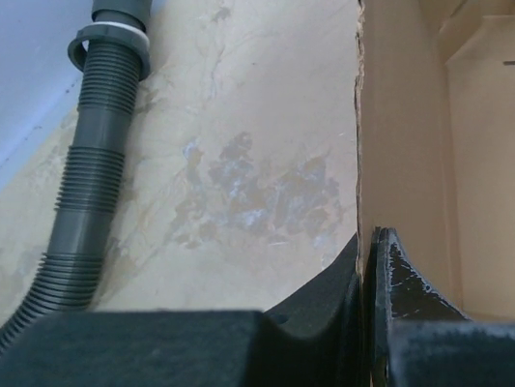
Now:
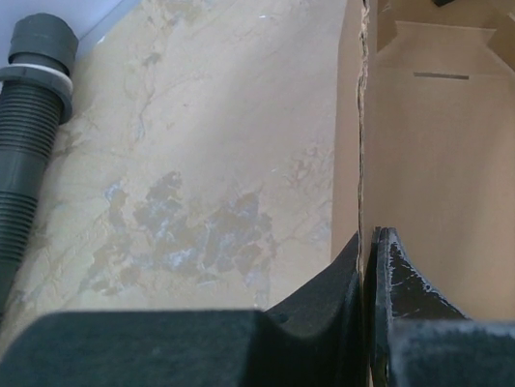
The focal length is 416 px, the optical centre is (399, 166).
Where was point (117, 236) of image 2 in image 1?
[195, 193]
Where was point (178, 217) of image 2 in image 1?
[249, 177]
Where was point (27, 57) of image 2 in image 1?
[108, 14]
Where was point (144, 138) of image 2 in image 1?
[216, 97]
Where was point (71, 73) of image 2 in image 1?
[147, 29]
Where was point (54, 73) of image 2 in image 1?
[133, 30]
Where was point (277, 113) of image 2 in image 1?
[345, 74]
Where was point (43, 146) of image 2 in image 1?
[127, 104]
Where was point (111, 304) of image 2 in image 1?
[192, 257]
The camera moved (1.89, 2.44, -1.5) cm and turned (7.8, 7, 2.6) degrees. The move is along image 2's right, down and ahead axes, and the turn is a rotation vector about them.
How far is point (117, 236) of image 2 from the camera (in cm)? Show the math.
Same point in image 1: (195, 193)
Lens distortion: small
Without the rotation = (195, 193) rotated by (-7.8, -7, -2.6) degrees = (125, 266)
Disparity in y = 266 - 236 = 30 px
Pixels from centre = 266 - 166 = 100 px
Depth = (focal length · move down - pixels from centre · move ahead) / disparity = (416 · 2.44 - 100 · (-1.5)) / 30 = (1015.04 - (-150)) / 30 = 1165.04 / 30 = 38.8 cm
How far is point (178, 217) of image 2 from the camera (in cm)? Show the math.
Same point in image 1: (249, 177)
Lens distortion: small
Without the rotation = (249, 177) rotated by (-7.8, -7, -2.6) degrees = (188, 245)
Disparity in y = 245 - 217 = 28 px
Pixels from centre = 245 - 166 = 79 px
Depth = (focal length · move down - pixels from centre · move ahead) / disparity = (416 · 2.44 - 79 · (-1.5)) / 28 = (1015.04 - (-118.5)) / 28 = 1133.54 / 28 = 40.5 cm
